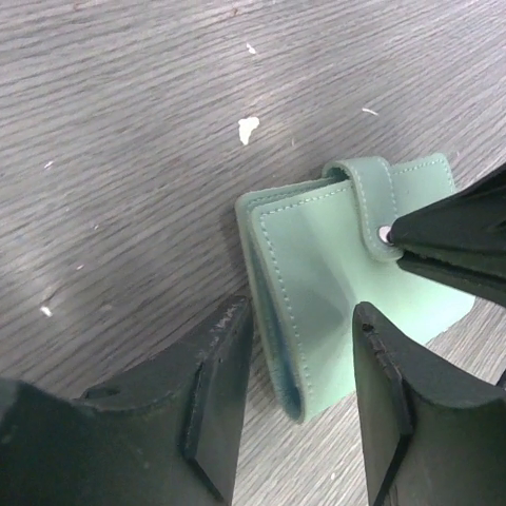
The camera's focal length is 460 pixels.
Give the depth of the sage-green card holder at column 318, row 253 relative to the camera. Answer: From the viewpoint of this photo, the sage-green card holder at column 318, row 253 is 152 mm away.
How big is the sideways gap from the hand to the sage-green card holder at column 318, row 253, and which way? Answer: The lateral shift required before the jaws line up with the sage-green card holder at column 318, row 253 is 6 mm right.
